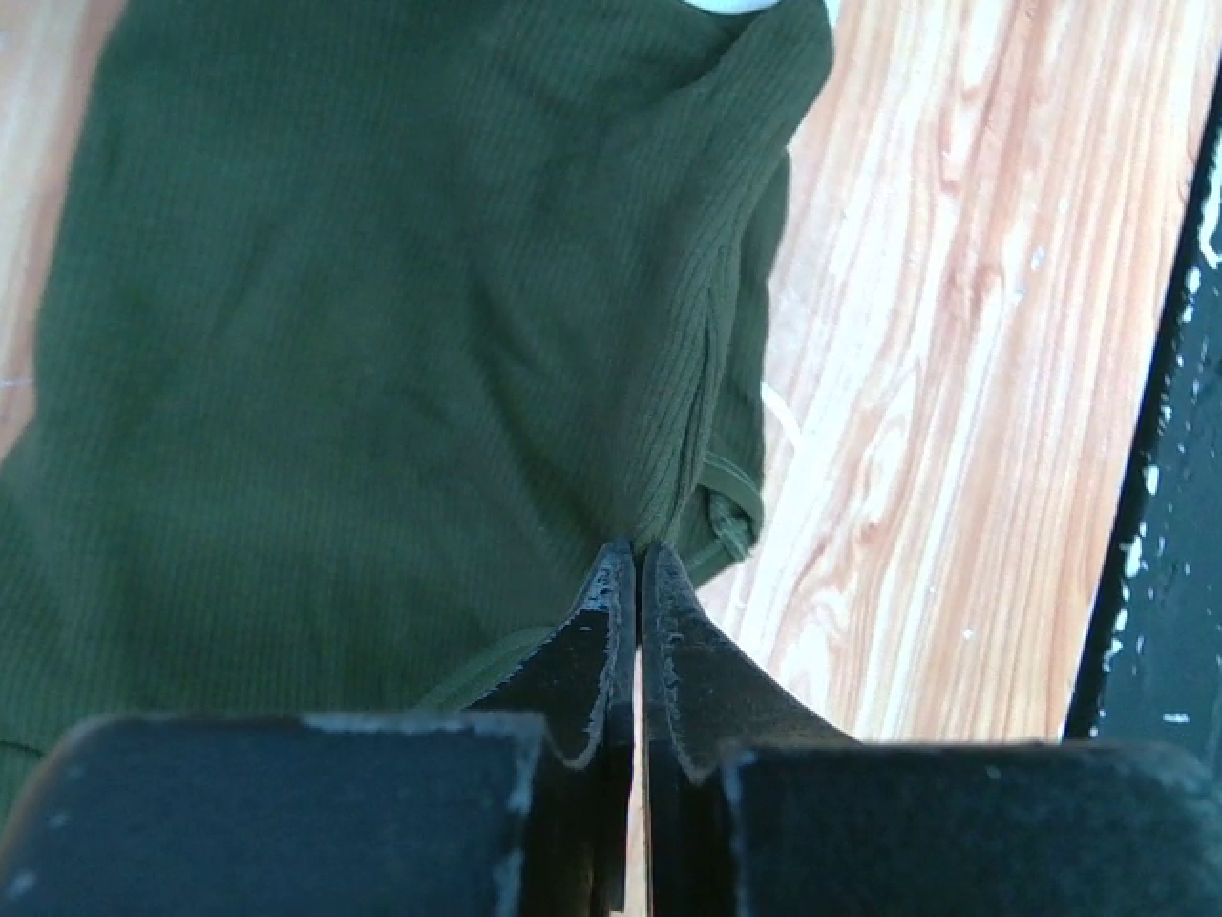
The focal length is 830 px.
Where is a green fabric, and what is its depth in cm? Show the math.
Pixel: (405, 310)
Edge pixels: (38, 388), (757, 496)
Size in the image = sqrt((757 - 38)**2 + (496 - 388)**2) = 727 px
Physical size ~ 15.4 cm
Distance = focal length * physical size / size in the image = 830 * 15.4 / 727 = 17.6 cm
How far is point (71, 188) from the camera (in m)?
0.163
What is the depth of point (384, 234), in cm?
18.0
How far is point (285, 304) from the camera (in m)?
0.176
